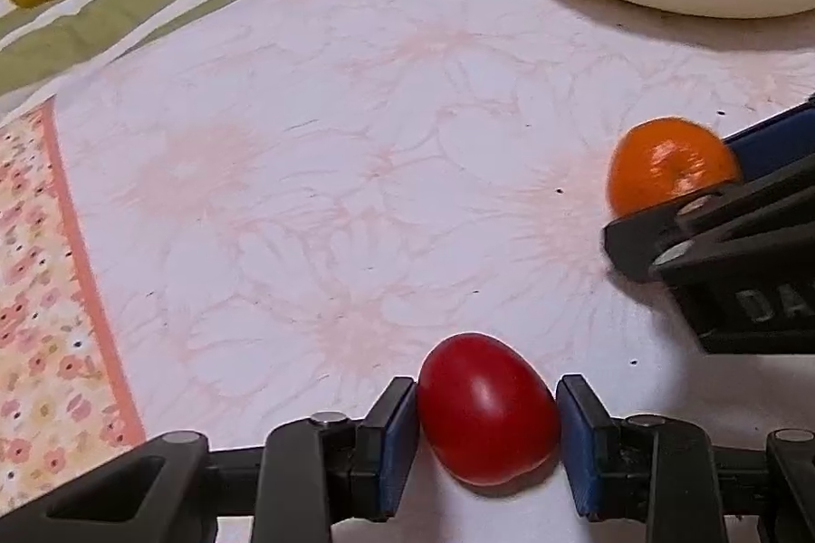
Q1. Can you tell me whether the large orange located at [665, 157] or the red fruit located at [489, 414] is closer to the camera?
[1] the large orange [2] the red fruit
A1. [2] the red fruit

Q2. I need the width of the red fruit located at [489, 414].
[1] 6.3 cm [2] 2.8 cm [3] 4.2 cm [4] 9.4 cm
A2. [2] 2.8 cm

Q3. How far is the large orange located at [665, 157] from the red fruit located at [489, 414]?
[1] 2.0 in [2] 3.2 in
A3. [2] 3.2 in

